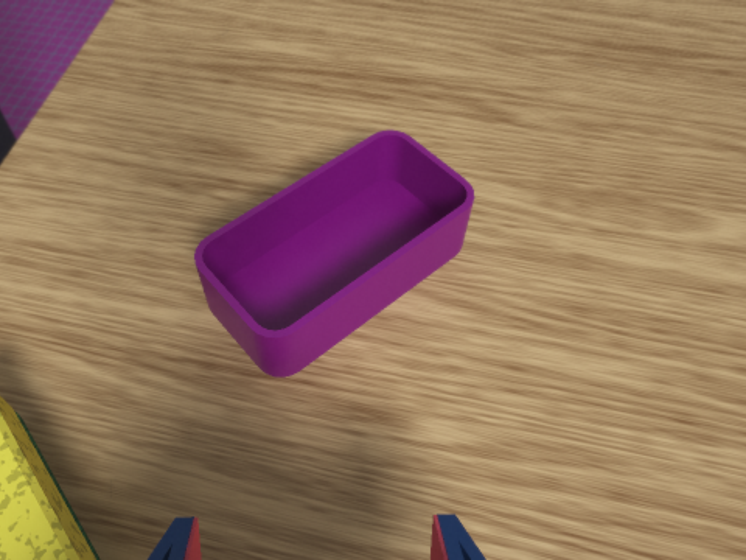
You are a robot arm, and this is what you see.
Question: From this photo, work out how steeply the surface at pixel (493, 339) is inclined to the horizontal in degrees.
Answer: 0

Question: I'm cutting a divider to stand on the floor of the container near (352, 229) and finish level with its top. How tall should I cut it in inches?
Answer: 1

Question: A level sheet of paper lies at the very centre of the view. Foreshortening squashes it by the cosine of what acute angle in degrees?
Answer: 34

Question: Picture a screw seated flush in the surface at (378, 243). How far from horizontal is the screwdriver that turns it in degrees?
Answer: 90

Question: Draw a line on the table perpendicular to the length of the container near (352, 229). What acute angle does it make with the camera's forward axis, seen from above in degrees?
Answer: 42

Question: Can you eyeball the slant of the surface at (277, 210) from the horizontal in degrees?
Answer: 89

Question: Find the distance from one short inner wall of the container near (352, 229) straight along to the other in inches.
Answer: 4

